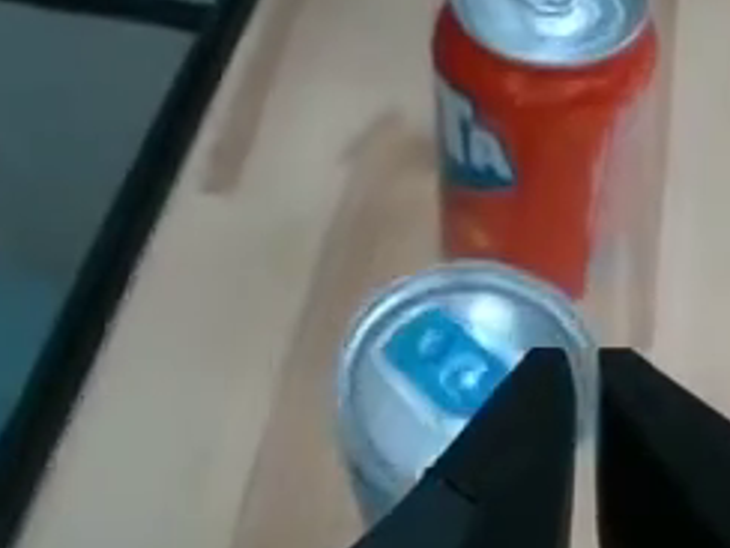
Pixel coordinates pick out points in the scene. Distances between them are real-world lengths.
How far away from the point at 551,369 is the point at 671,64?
343 mm

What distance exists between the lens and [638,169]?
376mm

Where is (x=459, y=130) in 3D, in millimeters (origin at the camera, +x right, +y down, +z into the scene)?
(28, -42, 280)

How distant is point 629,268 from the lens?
1.148 ft

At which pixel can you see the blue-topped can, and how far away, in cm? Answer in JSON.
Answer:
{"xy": [447, 375], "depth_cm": 18.4}

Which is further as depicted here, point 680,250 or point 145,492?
point 680,250

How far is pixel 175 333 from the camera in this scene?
0.355 metres

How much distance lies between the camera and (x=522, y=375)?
0.095 m

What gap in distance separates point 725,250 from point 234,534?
0.199 metres

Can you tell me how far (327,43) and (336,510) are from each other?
209 millimetres

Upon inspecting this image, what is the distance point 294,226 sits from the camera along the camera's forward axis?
37.5 cm

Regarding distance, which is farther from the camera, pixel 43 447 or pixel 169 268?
pixel 169 268

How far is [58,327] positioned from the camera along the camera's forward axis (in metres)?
0.357

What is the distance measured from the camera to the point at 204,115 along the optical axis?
409mm

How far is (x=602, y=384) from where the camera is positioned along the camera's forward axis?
0.310 feet

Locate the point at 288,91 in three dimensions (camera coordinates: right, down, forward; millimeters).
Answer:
(-30, -77, 413)

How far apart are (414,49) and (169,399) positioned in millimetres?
182
